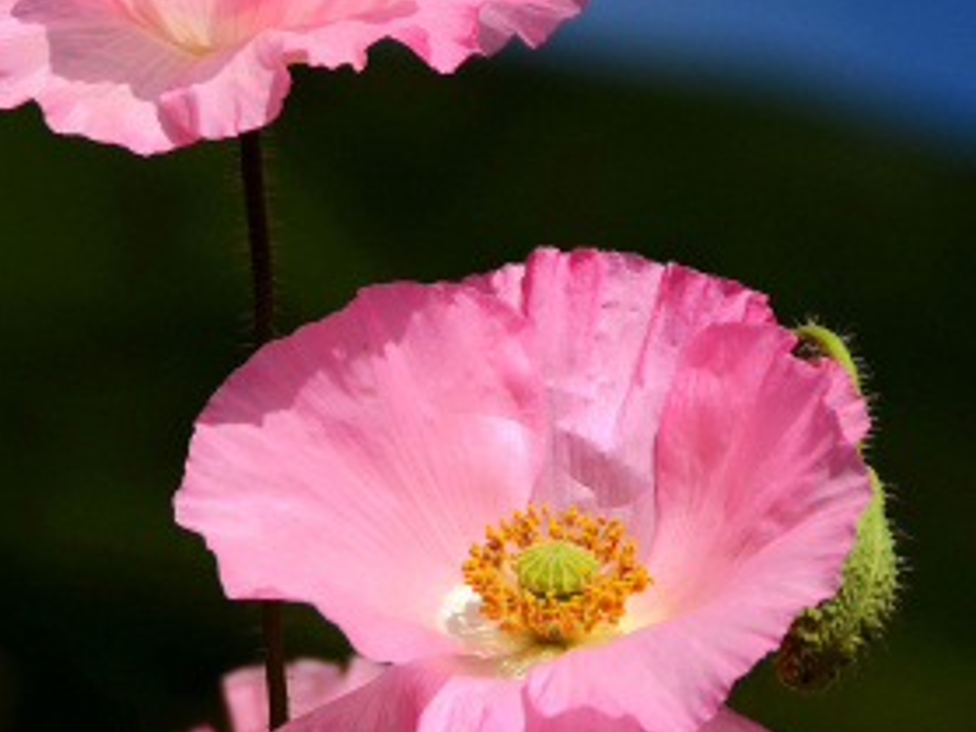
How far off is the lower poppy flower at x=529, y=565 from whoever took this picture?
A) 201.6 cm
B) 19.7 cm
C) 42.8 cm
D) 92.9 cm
C
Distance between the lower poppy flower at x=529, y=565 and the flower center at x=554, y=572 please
0.3 cm
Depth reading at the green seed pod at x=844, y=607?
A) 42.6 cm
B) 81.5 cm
A
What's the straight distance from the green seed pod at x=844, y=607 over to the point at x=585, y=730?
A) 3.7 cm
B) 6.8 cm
A
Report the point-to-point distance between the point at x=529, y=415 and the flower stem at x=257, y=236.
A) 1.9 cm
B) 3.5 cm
B
